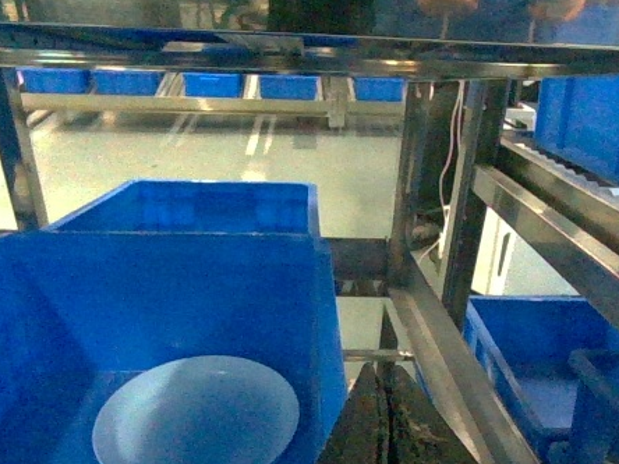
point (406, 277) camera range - 97.7 cm
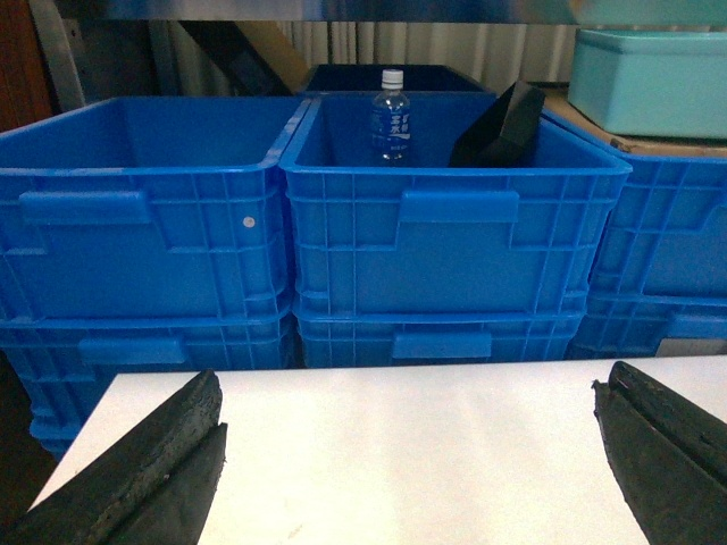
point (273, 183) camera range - 40.7 cm
